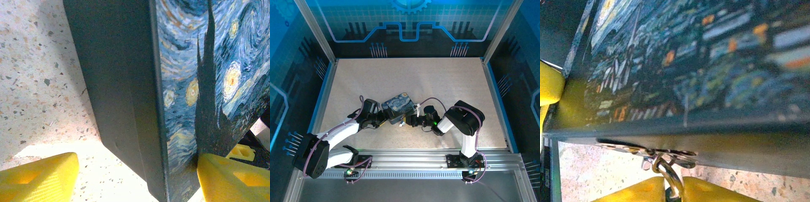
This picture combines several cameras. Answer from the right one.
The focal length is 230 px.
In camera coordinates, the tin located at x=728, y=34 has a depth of 3.4 centimetres.
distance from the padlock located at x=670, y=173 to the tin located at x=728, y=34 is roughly 6.5 centimetres
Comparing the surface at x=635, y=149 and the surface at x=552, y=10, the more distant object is the surface at x=552, y=10.
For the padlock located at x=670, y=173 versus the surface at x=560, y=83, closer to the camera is the padlock located at x=670, y=173.
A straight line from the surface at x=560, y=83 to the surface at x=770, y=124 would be 11.6 centimetres long.
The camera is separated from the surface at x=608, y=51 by 7.8 centimetres.
